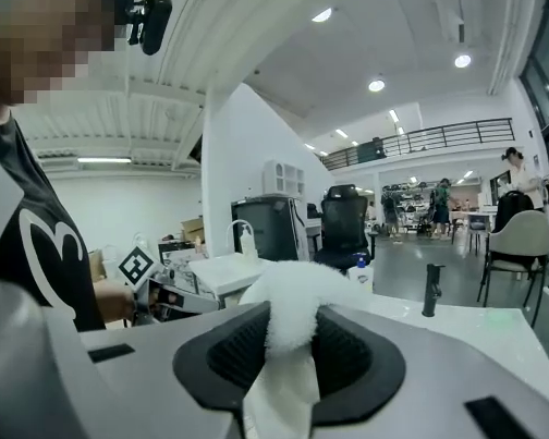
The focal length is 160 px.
[request] Pixel (x=275, y=171) — depth?
1. 1.82 m 2. 3.00 m 3. 1.10 m 4. 0.67 m
[reply] 2
[request] Pixel (x=393, y=311) — depth?
1. 0.44 m 2. 0.17 m 3. 0.71 m 4. 0.27 m
[reply] 1
[request] Pixel (x=349, y=101) — depth?
1. 10.34 m 2. 2.24 m 3. 4.82 m 4. 22.19 m
[reply] 3
[request] Pixel (x=284, y=174) — depth?
1. 9.51 m 2. 6.63 m 3. 4.62 m 4. 3.22 m
[reply] 4
[request] Pixel (x=204, y=215) — depth?
1. 1.73 m 2. 1.01 m
[reply] 1
[request] Pixel (x=282, y=133) — depth?
1. 3.58 m 2. 2.39 m 3. 5.37 m 4. 8.05 m
[reply] 1
